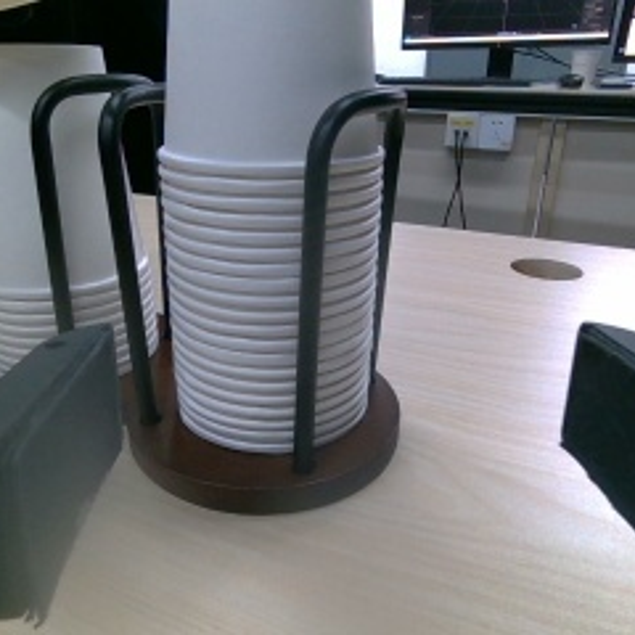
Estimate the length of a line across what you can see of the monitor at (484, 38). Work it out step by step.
Physical size: about 60.8 cm
Edges: (403, 38), (609, 38)
Size in pixels = 609 - 403 = 206 px
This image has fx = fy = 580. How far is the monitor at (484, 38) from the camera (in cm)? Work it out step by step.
Distance = focal length * physical size / size in pixels = 580 * 60.8 / 206 = 171.2 cm
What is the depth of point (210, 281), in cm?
17.7
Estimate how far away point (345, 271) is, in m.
0.182
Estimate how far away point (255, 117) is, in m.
0.158
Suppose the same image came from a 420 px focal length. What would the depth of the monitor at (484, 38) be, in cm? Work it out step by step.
Distance = focal length * physical size / size in pixels = 420 * 60.8 / 206 = 124.0 cm
